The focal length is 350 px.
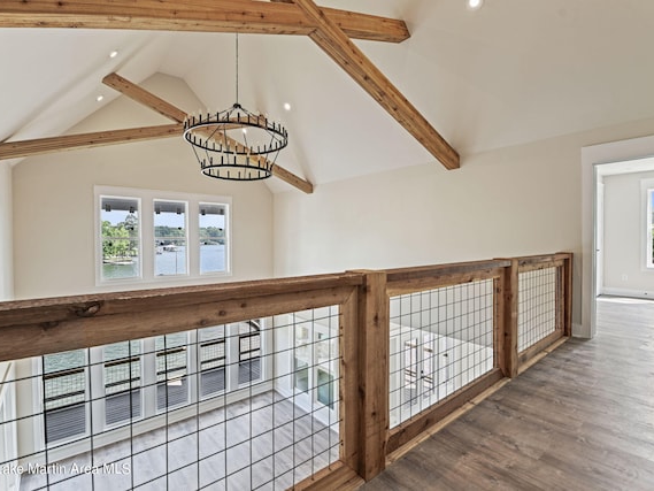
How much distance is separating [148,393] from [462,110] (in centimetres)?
754

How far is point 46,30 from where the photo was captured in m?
3.06

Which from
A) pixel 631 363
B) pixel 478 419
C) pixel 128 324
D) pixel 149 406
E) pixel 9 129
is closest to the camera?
pixel 128 324

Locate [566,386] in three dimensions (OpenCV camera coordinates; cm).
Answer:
(192, 114, 285)

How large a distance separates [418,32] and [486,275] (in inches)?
118

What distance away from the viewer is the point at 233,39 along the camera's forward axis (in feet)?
18.3

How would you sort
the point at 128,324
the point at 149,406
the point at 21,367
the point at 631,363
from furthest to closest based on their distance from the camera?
the point at 149,406 > the point at 21,367 > the point at 631,363 > the point at 128,324

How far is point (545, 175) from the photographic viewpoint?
4539 millimetres

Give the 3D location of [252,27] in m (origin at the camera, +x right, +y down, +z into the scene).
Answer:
(-0.66, -1.92, 3.02)

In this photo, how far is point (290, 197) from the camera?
28.7 ft

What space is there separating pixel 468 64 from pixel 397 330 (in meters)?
4.28

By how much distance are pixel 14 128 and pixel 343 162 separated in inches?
198

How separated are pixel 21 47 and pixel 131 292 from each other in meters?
3.46

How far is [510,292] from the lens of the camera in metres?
2.95

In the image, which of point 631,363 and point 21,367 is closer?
point 631,363

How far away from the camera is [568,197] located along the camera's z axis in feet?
14.3

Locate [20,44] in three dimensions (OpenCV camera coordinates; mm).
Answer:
(-2729, -1788, 2984)

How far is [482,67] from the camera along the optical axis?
404 centimetres

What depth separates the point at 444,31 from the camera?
3864mm

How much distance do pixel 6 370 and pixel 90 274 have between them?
222cm

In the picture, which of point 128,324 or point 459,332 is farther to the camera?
point 459,332

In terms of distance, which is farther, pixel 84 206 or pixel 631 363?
pixel 84 206

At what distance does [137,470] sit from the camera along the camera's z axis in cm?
520
